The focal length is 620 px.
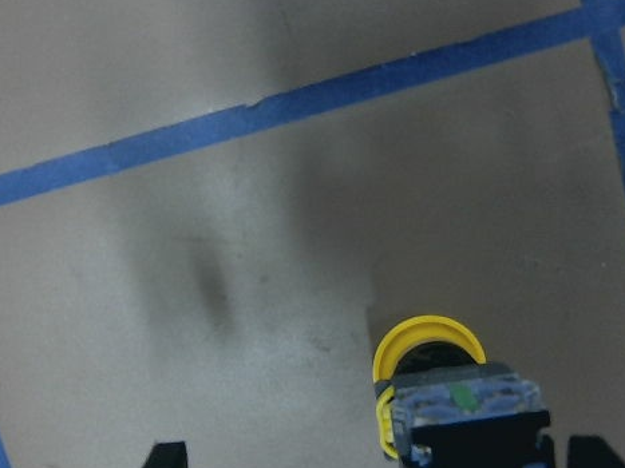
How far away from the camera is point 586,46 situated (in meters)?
0.205

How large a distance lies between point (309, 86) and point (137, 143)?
61mm

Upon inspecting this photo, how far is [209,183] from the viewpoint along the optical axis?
0.690 ft

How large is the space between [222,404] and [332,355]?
0.139 feet

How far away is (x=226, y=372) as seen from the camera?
8.59 inches

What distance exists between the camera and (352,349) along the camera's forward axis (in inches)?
8.55

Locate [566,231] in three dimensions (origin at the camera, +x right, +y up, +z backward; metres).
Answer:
(0.088, 0.001, -0.212)

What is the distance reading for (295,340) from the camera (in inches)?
8.54

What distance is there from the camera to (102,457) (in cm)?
22.2

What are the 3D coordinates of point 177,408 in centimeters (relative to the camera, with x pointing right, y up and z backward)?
(-4.8, -6.1, -22.0)

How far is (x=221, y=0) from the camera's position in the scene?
0.203m

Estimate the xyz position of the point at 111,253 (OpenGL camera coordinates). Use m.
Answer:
(-0.068, -0.007, -0.213)

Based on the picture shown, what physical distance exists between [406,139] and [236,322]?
8.6 centimetres

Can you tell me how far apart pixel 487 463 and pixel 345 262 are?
0.290 feet

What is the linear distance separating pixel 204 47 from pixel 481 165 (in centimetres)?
10.1

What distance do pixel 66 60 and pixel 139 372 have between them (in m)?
0.108

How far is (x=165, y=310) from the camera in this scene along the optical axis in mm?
216

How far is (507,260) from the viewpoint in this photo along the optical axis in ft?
0.700
